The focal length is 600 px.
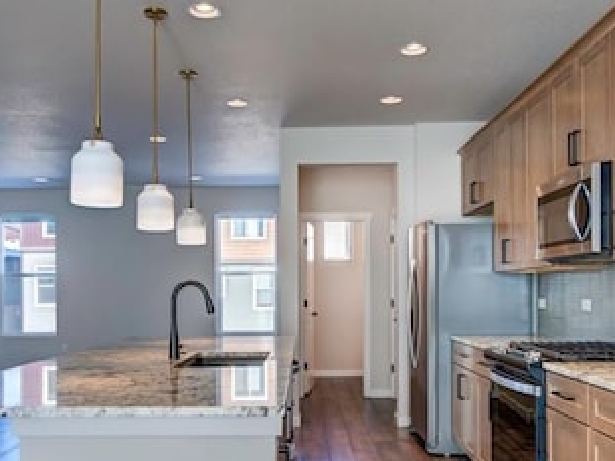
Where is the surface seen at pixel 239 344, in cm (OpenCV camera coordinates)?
(-42, 71, 365)

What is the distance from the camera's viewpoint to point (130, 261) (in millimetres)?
8141

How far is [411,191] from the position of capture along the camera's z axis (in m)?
5.20

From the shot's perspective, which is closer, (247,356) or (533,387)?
(533,387)

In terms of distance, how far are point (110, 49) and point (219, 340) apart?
1.87 meters

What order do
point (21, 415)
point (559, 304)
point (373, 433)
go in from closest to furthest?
point (21, 415), point (559, 304), point (373, 433)

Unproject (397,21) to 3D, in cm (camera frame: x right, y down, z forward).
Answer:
(45, -104, 313)

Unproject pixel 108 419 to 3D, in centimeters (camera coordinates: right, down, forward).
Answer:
(-59, 57, 176)

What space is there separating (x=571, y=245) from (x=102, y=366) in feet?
7.53

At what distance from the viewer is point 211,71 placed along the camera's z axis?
3.87 m

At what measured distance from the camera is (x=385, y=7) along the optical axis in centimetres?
297

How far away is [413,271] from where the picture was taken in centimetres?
478

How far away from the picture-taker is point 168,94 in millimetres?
4329

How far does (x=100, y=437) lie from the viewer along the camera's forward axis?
5.79 feet

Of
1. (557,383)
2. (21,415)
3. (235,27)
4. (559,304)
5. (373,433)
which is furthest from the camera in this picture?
(373,433)

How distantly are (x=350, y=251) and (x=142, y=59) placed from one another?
504 centimetres

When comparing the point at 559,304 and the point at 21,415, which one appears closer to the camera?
the point at 21,415

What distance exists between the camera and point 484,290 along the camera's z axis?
14.6 feet

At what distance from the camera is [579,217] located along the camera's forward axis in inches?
114

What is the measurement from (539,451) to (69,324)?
22.7 ft

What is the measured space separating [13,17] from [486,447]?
137 inches

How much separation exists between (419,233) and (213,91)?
1862 mm
